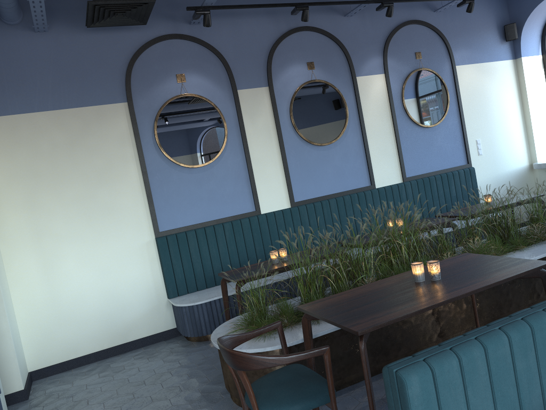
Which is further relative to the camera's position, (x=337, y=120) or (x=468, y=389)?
(x=337, y=120)

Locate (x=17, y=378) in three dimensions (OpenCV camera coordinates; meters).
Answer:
(-2.33, 1.58, 4.31)

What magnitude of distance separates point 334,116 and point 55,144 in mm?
3378

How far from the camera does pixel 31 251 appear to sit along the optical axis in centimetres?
482

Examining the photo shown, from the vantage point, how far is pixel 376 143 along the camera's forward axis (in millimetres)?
6500

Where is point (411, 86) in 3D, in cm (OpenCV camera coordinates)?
(198, -168, 674)

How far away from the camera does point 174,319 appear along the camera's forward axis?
5.38 m

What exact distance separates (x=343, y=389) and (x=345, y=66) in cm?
434

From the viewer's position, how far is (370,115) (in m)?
6.47

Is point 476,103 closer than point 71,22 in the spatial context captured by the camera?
No

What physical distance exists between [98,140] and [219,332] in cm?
264

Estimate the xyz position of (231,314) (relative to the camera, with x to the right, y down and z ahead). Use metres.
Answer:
(-0.45, 1.17, 5.05)

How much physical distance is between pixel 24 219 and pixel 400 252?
371 cm

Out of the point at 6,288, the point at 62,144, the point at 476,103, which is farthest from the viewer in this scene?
the point at 476,103

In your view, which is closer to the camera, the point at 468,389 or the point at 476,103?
the point at 468,389

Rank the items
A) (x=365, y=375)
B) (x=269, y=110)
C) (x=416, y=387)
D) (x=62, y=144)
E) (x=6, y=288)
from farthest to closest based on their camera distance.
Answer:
1. (x=269, y=110)
2. (x=62, y=144)
3. (x=6, y=288)
4. (x=365, y=375)
5. (x=416, y=387)

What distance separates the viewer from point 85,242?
5.02 m

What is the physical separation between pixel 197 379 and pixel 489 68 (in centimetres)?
631

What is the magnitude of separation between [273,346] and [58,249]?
2875 millimetres

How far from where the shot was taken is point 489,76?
24.1 feet

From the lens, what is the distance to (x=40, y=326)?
484 centimetres

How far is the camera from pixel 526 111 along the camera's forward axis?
24.9ft

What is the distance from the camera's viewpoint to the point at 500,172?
7406 mm
